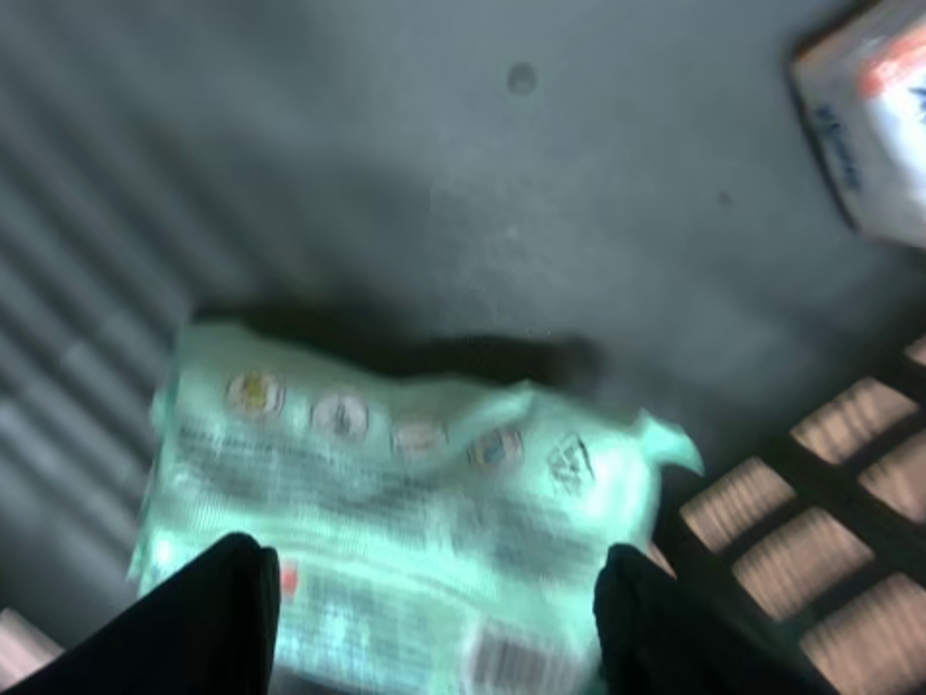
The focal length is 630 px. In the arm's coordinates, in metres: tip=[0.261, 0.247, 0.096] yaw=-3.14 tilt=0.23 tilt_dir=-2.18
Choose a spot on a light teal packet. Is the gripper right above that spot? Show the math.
Light teal packet: at (440, 495)
Where the gripper would land: (402, 455)
Error right in the image ~ 0.008 m
Error up in the image ~ -0.008 m
Image right, in the arm's axes = (cos(yaw), sin(yaw)) = (cos(-3.14), sin(-3.14)) = (-1.000, -0.002)
Image up, in the arm's axes = (-sin(yaw), cos(yaw)) = (0.002, -1.000)
Move = error right * image right + error up * image up = 0.008 * (-1.000, -0.002) + (-0.008) * (0.002, -1.000) = (-0.008, 0.008) m
Goal = tip + move = (0.261, 0.247) + (-0.008, 0.008) = (0.253, 0.255) m
Length of the move = sqrt((-0.008)**2 + 0.008**2) = 0.011 m
Lined up (within 0.02 m)? 0.011 < 0.02, so yes
